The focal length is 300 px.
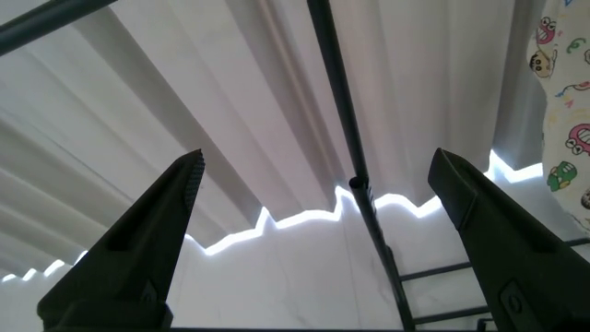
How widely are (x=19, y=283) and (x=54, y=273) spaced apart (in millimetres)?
239

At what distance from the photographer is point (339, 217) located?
1.28m

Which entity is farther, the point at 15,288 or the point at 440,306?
the point at 15,288

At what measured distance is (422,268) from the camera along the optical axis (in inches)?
42.38

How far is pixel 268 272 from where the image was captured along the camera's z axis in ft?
4.14

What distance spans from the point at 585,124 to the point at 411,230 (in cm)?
78.4

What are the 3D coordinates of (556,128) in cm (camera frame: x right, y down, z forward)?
(42.6, -6.3, 48.0)

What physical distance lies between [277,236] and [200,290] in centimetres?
40.8

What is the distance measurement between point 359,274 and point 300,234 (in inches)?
11.57

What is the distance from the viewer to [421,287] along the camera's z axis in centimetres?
104.4

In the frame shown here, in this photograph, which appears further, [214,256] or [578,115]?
[214,256]

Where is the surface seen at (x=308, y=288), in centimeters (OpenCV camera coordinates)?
(6.5, 47.1, 117.8)

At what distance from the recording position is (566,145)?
473 mm

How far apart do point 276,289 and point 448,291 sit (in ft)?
2.07

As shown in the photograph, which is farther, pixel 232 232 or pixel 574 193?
pixel 232 232

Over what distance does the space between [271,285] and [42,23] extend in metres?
1.14

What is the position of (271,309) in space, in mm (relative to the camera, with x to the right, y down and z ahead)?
(-79, 556, 1180)

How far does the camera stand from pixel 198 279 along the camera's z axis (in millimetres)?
1346

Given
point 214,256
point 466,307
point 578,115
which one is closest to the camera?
point 578,115

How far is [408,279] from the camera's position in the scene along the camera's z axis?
3.509ft

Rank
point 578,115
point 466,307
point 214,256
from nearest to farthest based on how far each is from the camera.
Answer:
point 578,115, point 466,307, point 214,256

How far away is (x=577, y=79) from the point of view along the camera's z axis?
1.393ft

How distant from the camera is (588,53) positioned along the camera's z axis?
1.311 ft
